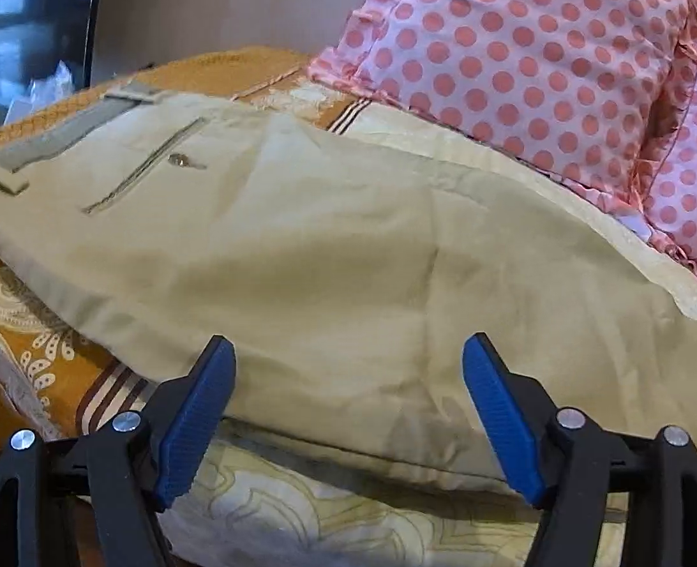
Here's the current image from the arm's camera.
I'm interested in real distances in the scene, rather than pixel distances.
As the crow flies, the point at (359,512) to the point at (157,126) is 24 centimeters.
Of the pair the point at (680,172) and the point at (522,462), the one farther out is the point at (680,172).
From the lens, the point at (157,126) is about 22 centimeters away.
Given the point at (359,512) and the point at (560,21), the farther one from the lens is the point at (560,21).
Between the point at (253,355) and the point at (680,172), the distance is 63 centimeters.
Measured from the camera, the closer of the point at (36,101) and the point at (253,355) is the point at (253,355).
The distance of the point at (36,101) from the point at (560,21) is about 79 centimeters.
